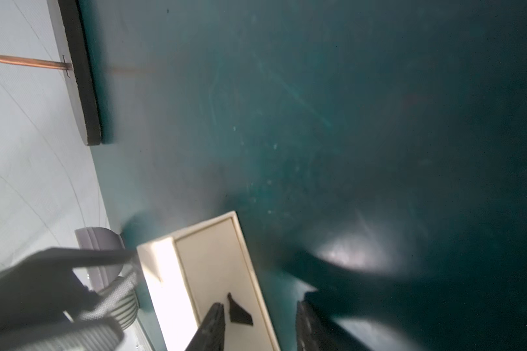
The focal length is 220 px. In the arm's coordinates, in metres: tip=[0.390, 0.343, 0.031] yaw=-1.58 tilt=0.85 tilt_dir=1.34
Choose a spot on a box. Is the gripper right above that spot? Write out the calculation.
Box: at (218, 264)
Going straight down, the gripper lands at: (282, 296)
Gap right in the picture ≈ -0.022 m
Gap up in the picture ≈ 0.015 m
Picture right, in the arm's axes = (cos(yaw), sin(yaw)) = (cos(-1.58), sin(-1.58)) = (-0.009, -1.000)
Picture up, in the arm's axes = (-sin(yaw), cos(yaw)) = (1.000, -0.009)
Move = gap right × picture right + gap up × picture up = -0.022 × (-0.009, -1.000) + 0.015 × (1.000, -0.009) = (0.015, 0.022) m
New position = tip + move = (0.390, 0.343) + (0.015, 0.022) = (0.405, 0.365) m
Length of the move = √(0.015² + 0.022²) = 0.027 m
Lined up (within 0.02 m)? 0.027 ≥ 0.02, so no
